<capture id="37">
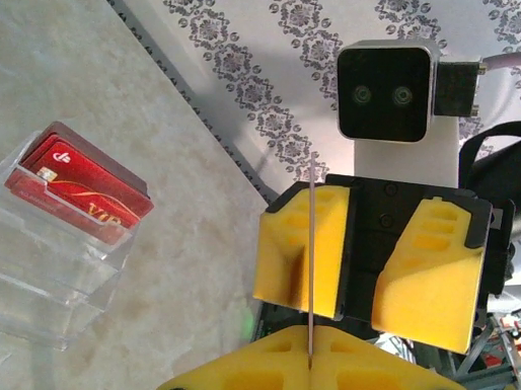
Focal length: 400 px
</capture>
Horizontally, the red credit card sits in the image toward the left.
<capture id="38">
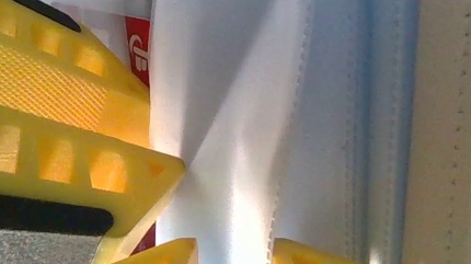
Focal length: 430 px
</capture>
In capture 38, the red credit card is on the left.
